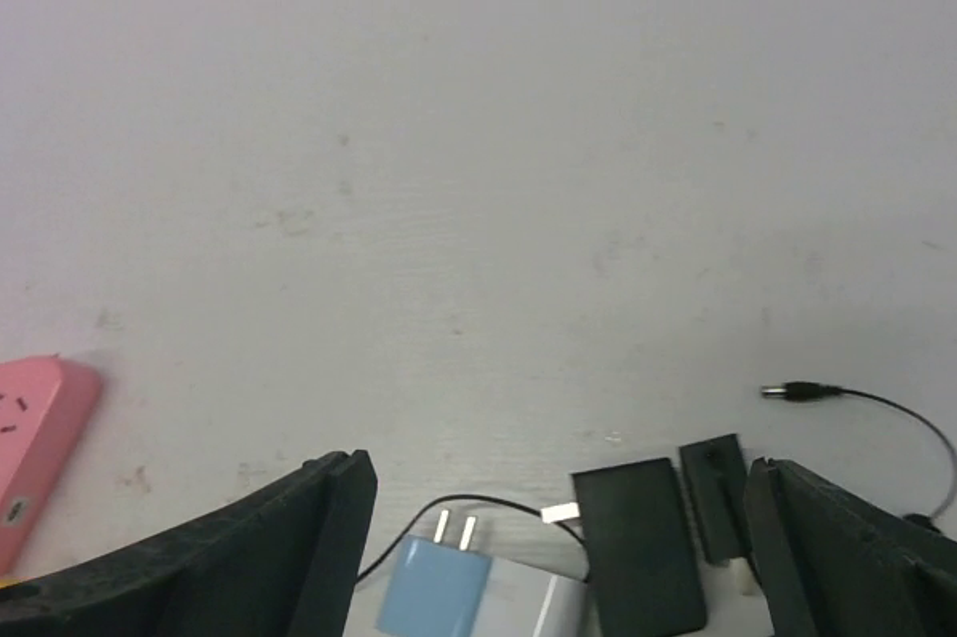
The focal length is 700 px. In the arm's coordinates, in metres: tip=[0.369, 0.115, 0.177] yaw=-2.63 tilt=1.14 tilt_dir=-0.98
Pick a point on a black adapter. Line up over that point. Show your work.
Black adapter: pixel (639, 549)
Going straight down, the gripper lands at: (621, 517)
Gap right in the image ≈ 0.007 m
Gap up in the image ≈ -0.012 m
Image right, in the arm's axes = (cos(yaw), sin(yaw)) = (cos(-2.63), sin(-2.63)) = (-0.872, -0.490)
Image up, in the arm's axes = (-sin(yaw), cos(yaw)) = (0.490, -0.872)
Move = gap right × image right + gap up × image up = 0.007 × (-0.872, -0.490) + (-0.012) × (0.490, -0.872) = (-0.012, 0.007) m
Target = tip + move = (0.369, 0.115) + (-0.012, 0.007) = (0.357, 0.122) m
Distance to move = √((-0.012)² + 0.007²) = 0.014 m
Lined up before moving (within 0.02 m)? 0.014 < 0.02, so yes
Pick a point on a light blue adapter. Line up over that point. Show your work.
Light blue adapter: pixel (474, 599)
Going straight down, the gripper lands at: (621, 517)
Gap right in the image ≈ -0.062 m
Gap up in the image ≈ -0.033 m
Image right, in the arm's axes = (cos(yaw), sin(yaw)) = (cos(-2.63), sin(-2.63)) = (-0.872, -0.490)
Image up, in the arm's axes = (-sin(yaw), cos(yaw)) = (0.490, -0.872)
Move = gap right × image right + gap up × image up = -0.062 × (-0.872, -0.490) + (-0.033) × (0.490, -0.872) = (0.038, 0.059) m
Target = tip + move = (0.369, 0.115) + (0.038, 0.059) = (0.407, 0.174) m
Distance to move = √(0.038² + 0.059²) = 0.070 m
Lined up before moving (within 0.02 m)? 0.070 ≥ 0.02, so no
